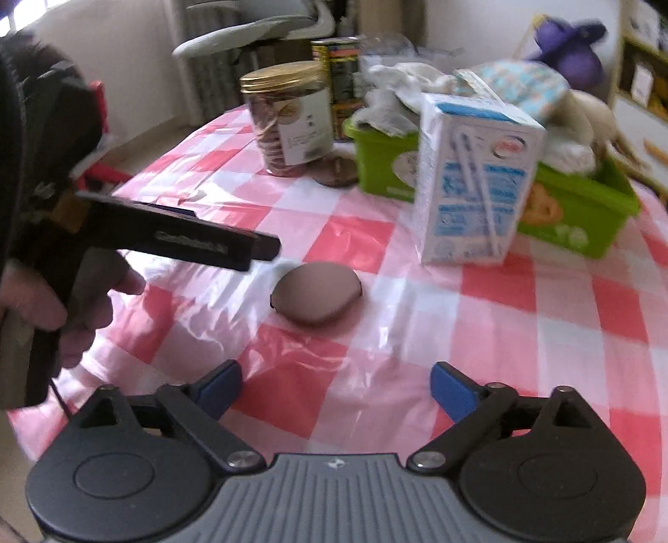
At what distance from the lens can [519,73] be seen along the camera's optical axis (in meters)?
0.159

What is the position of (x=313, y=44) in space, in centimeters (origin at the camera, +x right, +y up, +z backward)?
(-2.3, 25.7, -29.0)

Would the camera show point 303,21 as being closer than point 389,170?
No

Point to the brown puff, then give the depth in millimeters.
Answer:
(318, 292), 187 millimeters

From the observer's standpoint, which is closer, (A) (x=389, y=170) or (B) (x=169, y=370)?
(B) (x=169, y=370)

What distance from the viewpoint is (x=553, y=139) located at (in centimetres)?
16.2

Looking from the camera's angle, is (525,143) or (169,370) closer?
(525,143)

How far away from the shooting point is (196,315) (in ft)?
0.623

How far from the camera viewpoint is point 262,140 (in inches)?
11.60

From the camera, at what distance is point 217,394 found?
10.0 centimetres

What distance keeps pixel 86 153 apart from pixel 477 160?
1072 millimetres

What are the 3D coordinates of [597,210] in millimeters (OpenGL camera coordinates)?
(194, 49, -171)

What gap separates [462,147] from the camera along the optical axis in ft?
0.474

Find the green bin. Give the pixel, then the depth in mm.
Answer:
(588, 218), 180 mm

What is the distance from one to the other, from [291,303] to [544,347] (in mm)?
153

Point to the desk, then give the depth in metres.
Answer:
(524, 337), 0.158 metres

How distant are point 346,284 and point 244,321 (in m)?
0.066

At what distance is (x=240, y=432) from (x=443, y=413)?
0.323 ft

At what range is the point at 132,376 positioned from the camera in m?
0.159

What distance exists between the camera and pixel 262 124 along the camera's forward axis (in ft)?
0.916
